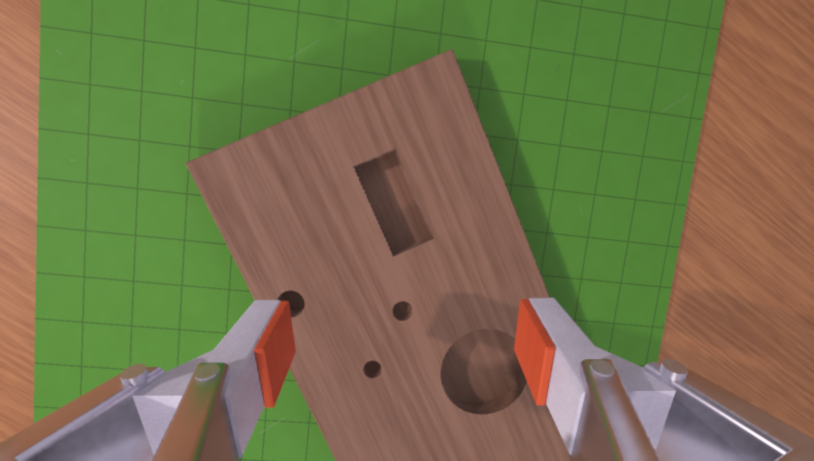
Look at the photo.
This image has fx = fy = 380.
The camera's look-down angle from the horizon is 82°.
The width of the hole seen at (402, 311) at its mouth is 0.3 in.
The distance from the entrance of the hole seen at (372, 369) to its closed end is 0.2 in.
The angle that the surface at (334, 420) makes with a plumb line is 90°.
